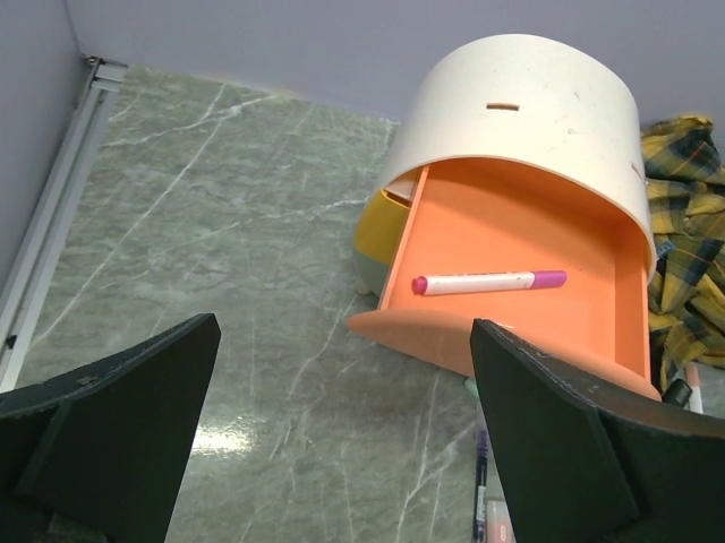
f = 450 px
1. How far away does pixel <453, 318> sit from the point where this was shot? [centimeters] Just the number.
23.8
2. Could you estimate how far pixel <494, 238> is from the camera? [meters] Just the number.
0.339
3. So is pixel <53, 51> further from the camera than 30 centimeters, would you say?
Yes.
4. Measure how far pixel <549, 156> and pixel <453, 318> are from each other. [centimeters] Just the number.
13.4
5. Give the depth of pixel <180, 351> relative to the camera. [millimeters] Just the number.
120
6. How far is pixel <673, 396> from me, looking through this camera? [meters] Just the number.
0.534
